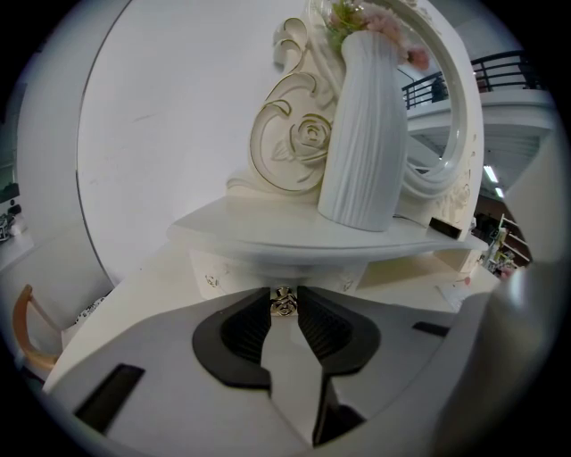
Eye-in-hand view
Q: distance between the spot at pixel (396, 271) and the spot at pixel (161, 251) in cm? Round it. Say it as you would aloud.
A: forty-two centimetres
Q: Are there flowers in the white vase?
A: Yes, there are.
Q: How distant is the spot at pixel (395, 265) from the small drawer at pixel (219, 271) in cm? Round it. Say it as you would aloud.
A: thirty-one centimetres
Q: I want to know how far the small drawer at pixel (219, 271) is from the camera. (Unit: cm) Round it. Say it as you would aloud.
A: ten centimetres
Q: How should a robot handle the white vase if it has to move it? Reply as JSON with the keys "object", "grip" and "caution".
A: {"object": "white vase", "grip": "hold the body gently but securely and keep it upright", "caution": "avoid tipping it or knocking the flowers against the mirror"}
Q: Would you say the spot at pixel (374, 234) or the spot at pixel (161, 251) is farther from the camera?
A: the spot at pixel (161, 251)
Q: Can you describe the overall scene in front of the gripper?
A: A black-fingered gripper is reaching toward an ornate white dressing table with a round mirror and carved rose decoration. A white vase holding pink flowers stands on its raised shelf. Part of a wooden chair can be seen on the left, and an upper level with a dark railing is visible on the right.
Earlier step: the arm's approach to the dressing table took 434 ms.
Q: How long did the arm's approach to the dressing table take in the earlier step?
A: The approach took 434 ms.
